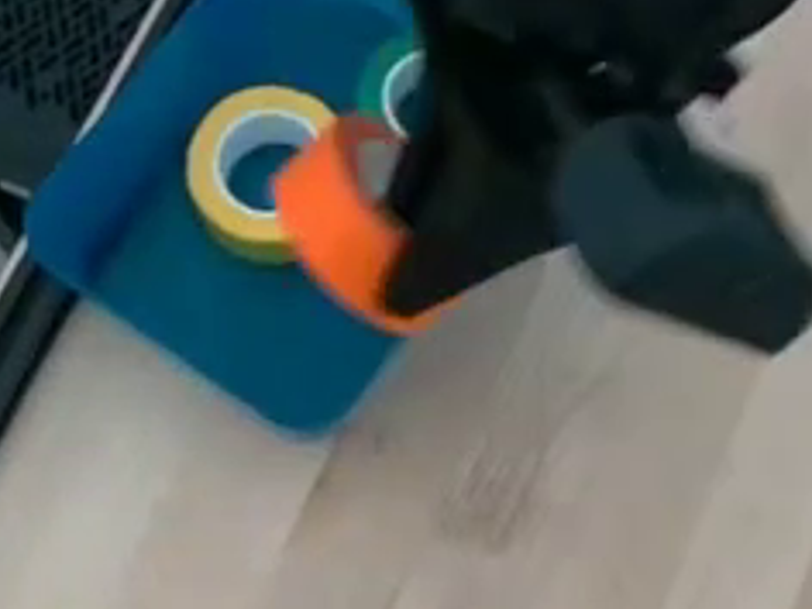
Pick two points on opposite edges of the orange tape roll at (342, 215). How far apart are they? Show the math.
Physical span ~ 5.5 cm
Edges: (324, 124), (369, 322)
Apparent span = sqrt((369 - 324)**2 + (322 - 124)**2) = 203 px
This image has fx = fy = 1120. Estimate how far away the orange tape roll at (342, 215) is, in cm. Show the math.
Distance = focal length * physical span / apparent span = 1120 * 5.5 / 203 = 30.3 cm
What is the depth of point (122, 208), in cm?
41.8
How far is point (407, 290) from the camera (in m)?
0.302
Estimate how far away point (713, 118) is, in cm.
46.2
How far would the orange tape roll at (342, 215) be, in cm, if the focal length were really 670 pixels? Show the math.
Distance = focal length * physical span / apparent span = 670 * 5.5 / 203 = 18.2 cm
